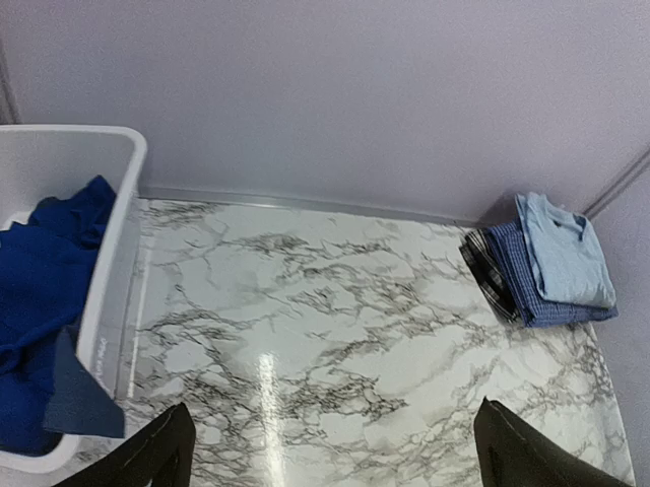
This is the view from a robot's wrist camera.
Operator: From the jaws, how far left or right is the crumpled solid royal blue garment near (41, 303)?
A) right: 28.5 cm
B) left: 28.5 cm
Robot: B) left: 28.5 cm
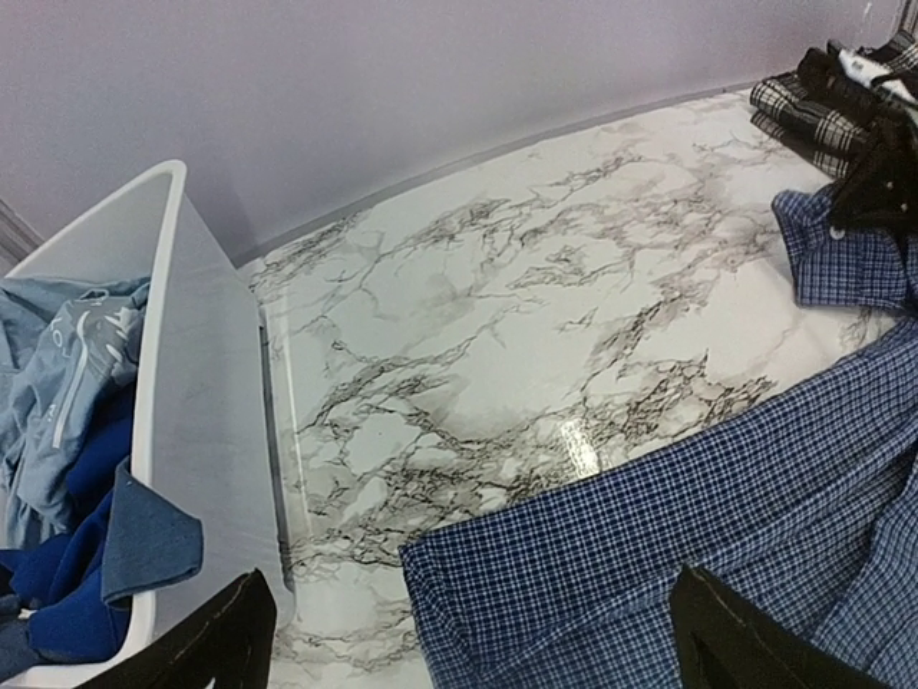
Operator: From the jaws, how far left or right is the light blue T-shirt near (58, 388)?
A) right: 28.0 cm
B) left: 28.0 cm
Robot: B) left: 28.0 cm
